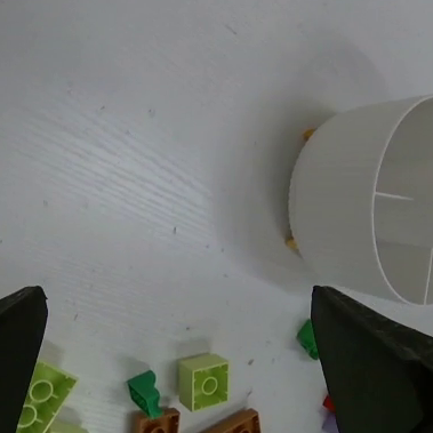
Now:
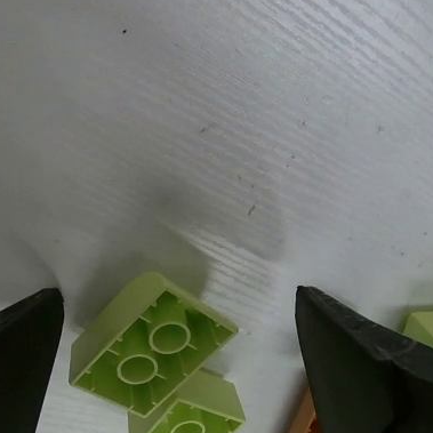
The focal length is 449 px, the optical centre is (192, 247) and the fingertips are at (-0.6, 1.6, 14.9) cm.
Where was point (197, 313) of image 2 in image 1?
[55, 373]
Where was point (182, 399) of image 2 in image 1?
[54, 432]
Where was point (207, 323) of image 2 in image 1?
[61, 379]
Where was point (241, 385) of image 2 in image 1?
[91, 430]
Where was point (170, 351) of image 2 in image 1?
[42, 400]
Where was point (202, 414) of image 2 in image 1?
out of view
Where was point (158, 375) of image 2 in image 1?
[36, 419]
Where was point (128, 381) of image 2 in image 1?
[19, 423]
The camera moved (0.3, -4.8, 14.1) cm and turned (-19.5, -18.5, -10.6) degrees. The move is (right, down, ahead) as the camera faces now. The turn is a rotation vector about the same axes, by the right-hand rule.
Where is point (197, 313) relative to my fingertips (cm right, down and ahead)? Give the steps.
In image 1: (55, 373)
Lens distortion: small
Without the rotation = (55, 373) rotated by (19.5, 18.5, 10.6) degrees = (201, 202)
Shift in y = 202 − 313 = -111 px
Pixels from centre = 202 − 247 = -45 px
Depth = (focal length × move down − pixels from centre × move ahead) / shift = (449 × (-4.8) − (-45) × 14.1) / (-111) = (-2155.2 − (-634.5)) / (-111) = -1520.7 / (-111) = 13.7 cm
Right of the camera = (x − centre x) × depth / focal length = (197 − 192) × 13.7 / 449 = 0.2 cm
Down from the camera = (y − centre y) × depth / focal length = (313 − 247) × 13.7 / 449 = 2.0 cm
Offset = (right, down, depth) − fingertips = (0.2, 2.0, 13.7) − (-0.6, 1.6, 14.9) = (0.8, 0.4, -1.2) cm
Between the fingers? yes
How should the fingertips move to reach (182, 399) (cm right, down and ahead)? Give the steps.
In image 1: (54, 432)
Lens distortion: small
Without the rotation = (54, 432) rotated by (19.5, 18.5, 10.6) degrees = (193, 253)
Shift in y = 253 − 399 = -146 px
Pixels from centre = 253 − 247 = 6 px
Depth = (focal length × move down − pixels from centre × move ahead) / shift = (449 × (-4.8) − 6 × 14.1) / (-146) = (-2155.2 − 84.6) / (-146) = -2239.8 / (-146) = 15.3 cm
Right of the camera = (x − centre x) × depth / focal length = (182 − 192) × 15.3 / 449 = -0.3 cm
Down from the camera = (y − centre y) × depth / focal length = (399 − 247) × 15.3 / 449 = 5.2 cm
Offset = (right, down, depth) − fingertips = (-0.3, 5.2, 15.3) − (-0.6, 1.6, 14.9) = (0.3, 3.6, 0.4) cm
Between the fingers? no
